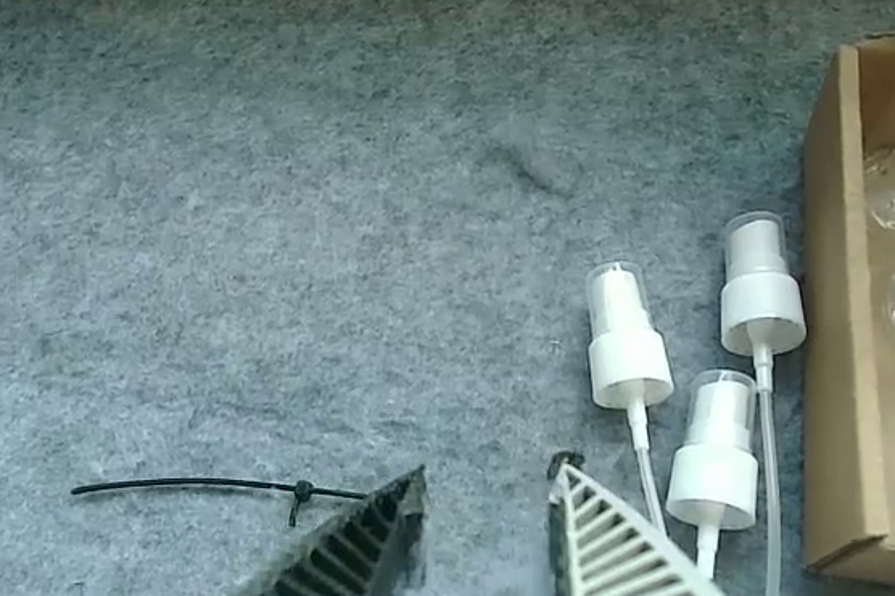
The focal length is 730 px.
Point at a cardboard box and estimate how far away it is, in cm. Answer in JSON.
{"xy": [852, 540], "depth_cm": 16.8}
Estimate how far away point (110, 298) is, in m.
0.261
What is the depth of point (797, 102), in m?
0.260
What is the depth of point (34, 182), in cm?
28.8
